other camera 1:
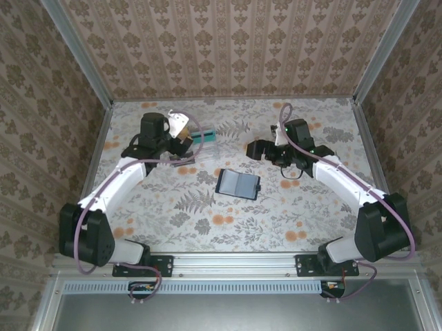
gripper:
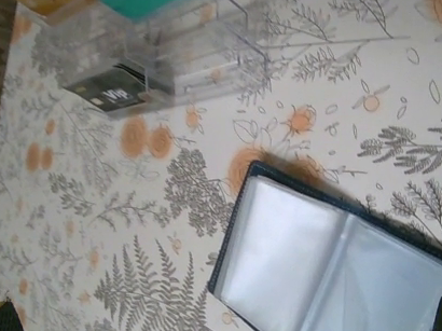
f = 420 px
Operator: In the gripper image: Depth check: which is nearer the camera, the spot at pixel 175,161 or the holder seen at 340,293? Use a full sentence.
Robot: Of the two, the spot at pixel 175,161 and the holder seen at 340,293, the one nearest the camera is the holder seen at 340,293.
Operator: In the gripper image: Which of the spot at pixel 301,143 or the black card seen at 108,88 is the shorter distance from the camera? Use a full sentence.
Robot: Checking the spot at pixel 301,143 against the black card seen at 108,88, the one with less depth is the spot at pixel 301,143.
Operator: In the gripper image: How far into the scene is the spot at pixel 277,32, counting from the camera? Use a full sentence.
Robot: The scene depth at the spot at pixel 277,32 is 29.7 centimeters.
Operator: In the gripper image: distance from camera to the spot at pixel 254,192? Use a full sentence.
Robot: The spot at pixel 254,192 sits 26.2 centimeters from the camera.
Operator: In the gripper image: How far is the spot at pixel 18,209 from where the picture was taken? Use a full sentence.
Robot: In camera coordinates, the spot at pixel 18,209 has a depth of 55.9 centimeters.
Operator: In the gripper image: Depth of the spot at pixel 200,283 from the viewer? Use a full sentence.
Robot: Measured from the camera, the spot at pixel 200,283 is 32.5 centimeters away.
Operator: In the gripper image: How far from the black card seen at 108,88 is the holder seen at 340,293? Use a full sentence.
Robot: Measured in 3D, the distance from the holder seen at 340,293 to the black card seen at 108,88 is 25.2 centimeters.
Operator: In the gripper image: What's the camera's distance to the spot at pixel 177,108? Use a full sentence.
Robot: The spot at pixel 177,108 appears at a camera distance of 36.2 centimeters.
